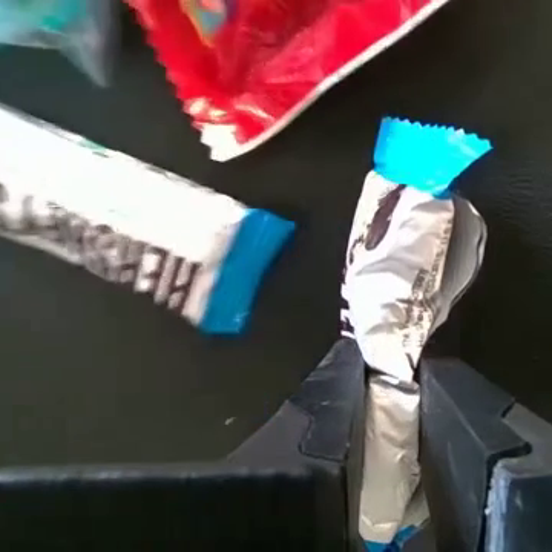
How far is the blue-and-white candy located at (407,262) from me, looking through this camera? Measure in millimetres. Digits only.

95

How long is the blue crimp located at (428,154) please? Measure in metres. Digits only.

0.019

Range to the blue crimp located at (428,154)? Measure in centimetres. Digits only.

9.8

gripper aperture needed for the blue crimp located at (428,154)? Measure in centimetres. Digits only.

1.3

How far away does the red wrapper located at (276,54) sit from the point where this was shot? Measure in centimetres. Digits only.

10.0

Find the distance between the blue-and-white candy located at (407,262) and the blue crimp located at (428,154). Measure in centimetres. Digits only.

2.2

